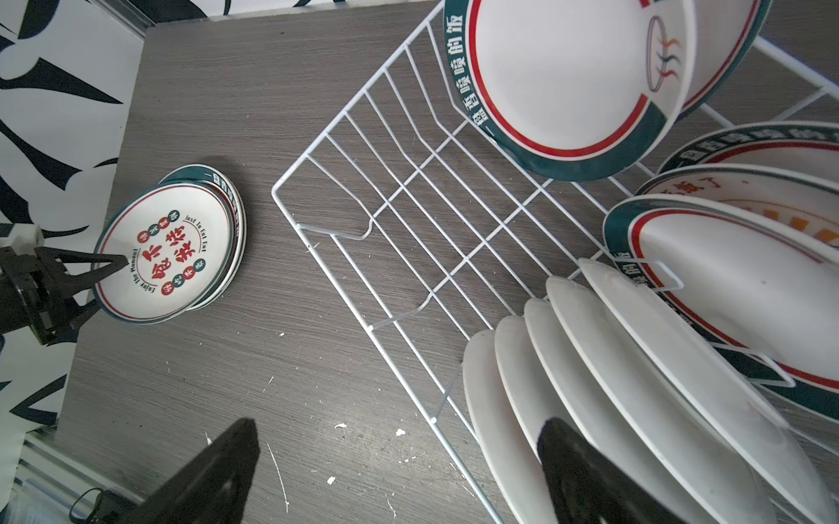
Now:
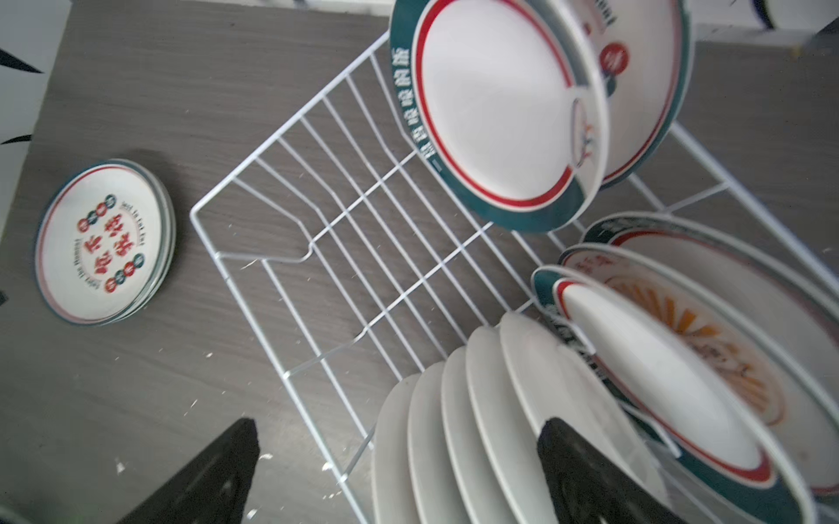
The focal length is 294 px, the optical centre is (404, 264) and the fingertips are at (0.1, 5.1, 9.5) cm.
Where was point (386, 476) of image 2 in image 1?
[484, 417]
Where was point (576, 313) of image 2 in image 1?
[655, 251]
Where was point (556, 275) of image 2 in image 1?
[639, 207]
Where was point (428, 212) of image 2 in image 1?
[484, 179]
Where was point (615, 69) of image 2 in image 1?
out of view
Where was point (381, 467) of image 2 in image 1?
[477, 409]
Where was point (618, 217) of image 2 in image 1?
[705, 139]
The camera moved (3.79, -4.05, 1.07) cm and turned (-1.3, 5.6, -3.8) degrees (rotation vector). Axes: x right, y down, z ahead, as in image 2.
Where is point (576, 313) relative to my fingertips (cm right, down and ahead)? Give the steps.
Match in image 1: (655, 251)
Lens distortion: small
Without the rotation = (655, 251) rotated by (1.3, -5.6, 3.8) degrees = (610, 260)
Shift in y = 260 - 313 = -53 px
Pixels from centre = 260 - 264 = -4 px
Depth = (focal length * move down - pixels from centre * move ahead) / shift = (294 * (-4.05) - (-4) * 1.07) / (-53) = (-1190.7 - (-4.28)) / (-53) = -1186.42 / (-53) = 22.4 cm
Right of the camera: about 13.2 cm
Down from the camera: about 3.5 cm
Offset = (right, down, depth) - fingertips = (13.2, 3.5, 22.4) - (0.1, 5.1, 9.5) = (13.1, -1.6, 12.9) cm
Would the fingertips close on that exact spot? no
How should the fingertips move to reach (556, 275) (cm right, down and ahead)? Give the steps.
Match in image 1: (639, 207)
Lens distortion: small, but non-square pixels can throw off triangulation
Depth: about 21.2 cm
Right of the camera = (x - centre x) * depth / focal length = (556 - 404) * 21.2 / 294 = 11.0 cm
Down from the camera = (y - centre y) * depth / focal length = (275 - 264) * 21.2 / 294 = 0.8 cm
Offset = (right, down, depth) - fingertips = (11.0, 0.8, 21.2) - (0.1, 5.1, 9.5) = (10.9, -4.3, 11.7) cm
Would the fingertips close on that exact spot? no
